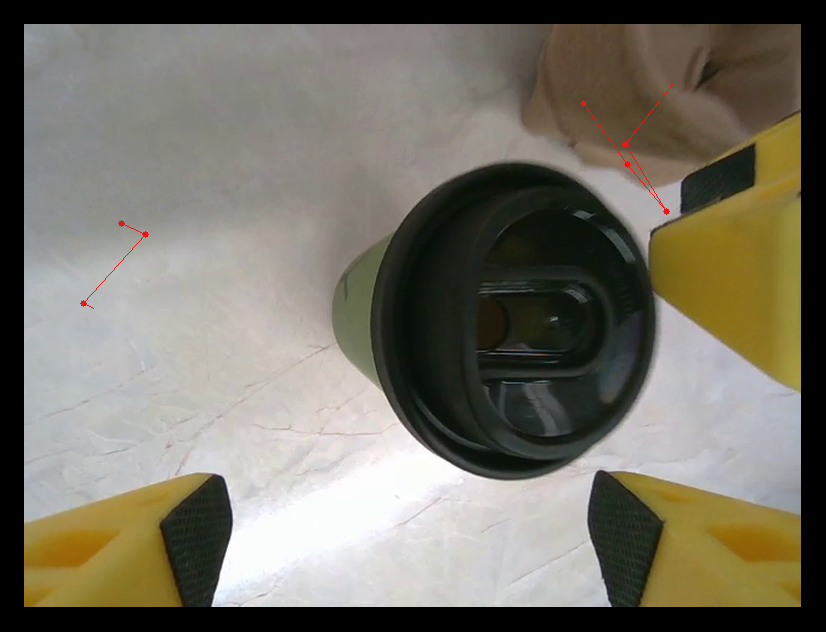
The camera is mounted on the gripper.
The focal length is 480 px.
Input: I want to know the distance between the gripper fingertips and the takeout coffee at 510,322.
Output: 5 centimeters
